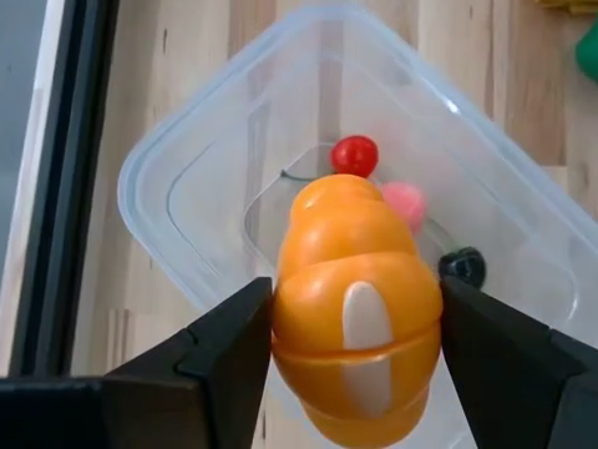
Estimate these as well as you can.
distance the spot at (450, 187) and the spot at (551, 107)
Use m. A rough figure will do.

about 0.08 metres

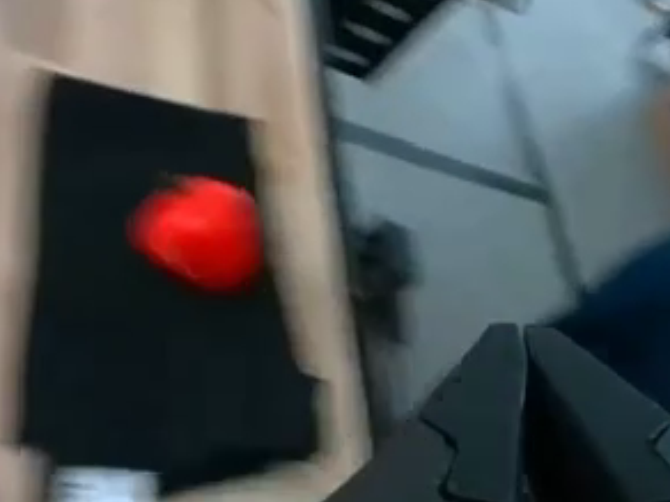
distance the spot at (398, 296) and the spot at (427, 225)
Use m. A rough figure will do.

about 1.51 metres

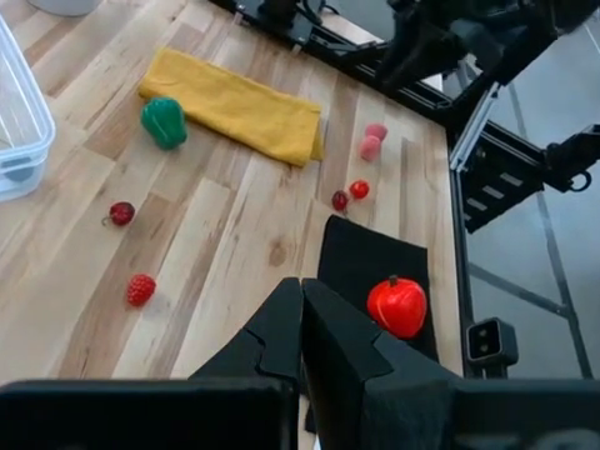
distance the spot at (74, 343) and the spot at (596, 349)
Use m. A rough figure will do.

about 2.48 metres

